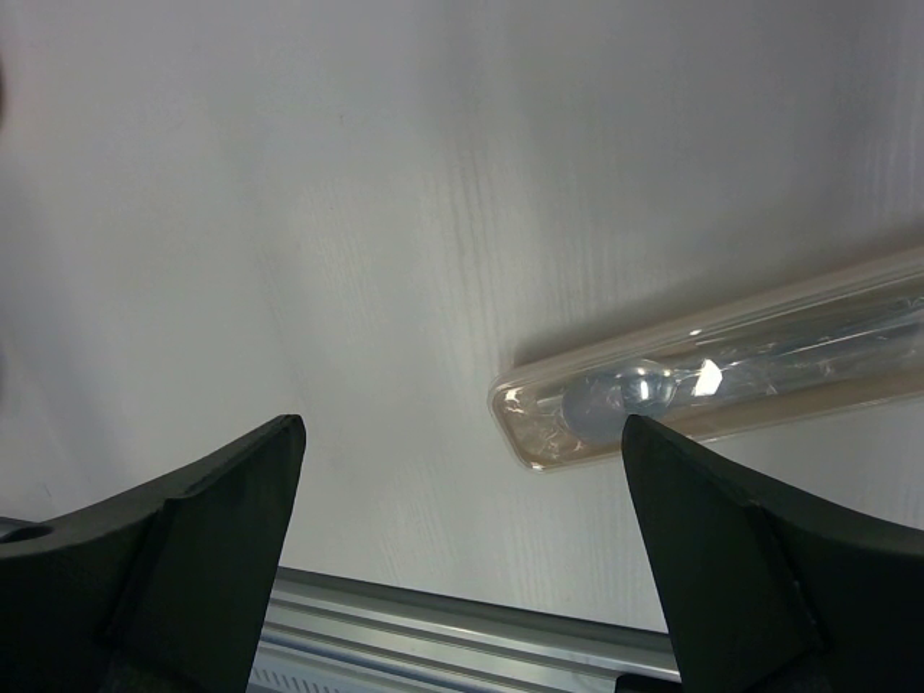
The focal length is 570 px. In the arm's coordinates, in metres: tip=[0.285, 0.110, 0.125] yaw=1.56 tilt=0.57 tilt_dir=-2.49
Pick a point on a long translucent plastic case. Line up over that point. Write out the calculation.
Long translucent plastic case: pixel (832, 342)
Spot straight below the gripper: (561, 294)
Error right in the picture ≈ 0.104 m
Error up in the picture ≈ -0.005 m
Picture right, in the arm's axes = (cos(yaw), sin(yaw)) = (cos(1.56), sin(1.56)) = (0.011, 1.000)
Picture up, in the arm's axes = (-sin(yaw), cos(yaw)) = (-1.000, 0.011)
Move = error right * picture right + error up * picture up = 0.104 * (0.011, 1.000) + (-0.005) * (-1.000, 0.011) = (0.006, 0.104) m
New position = tip + move = (0.285, 0.110) + (0.006, 0.104) = (0.291, 0.214) m
Length of the move = sqrt(0.006^2 + 0.104^2) = 0.104 m
Lined up before the move (within 0.02 m)? 0.104 >= 0.02, so no
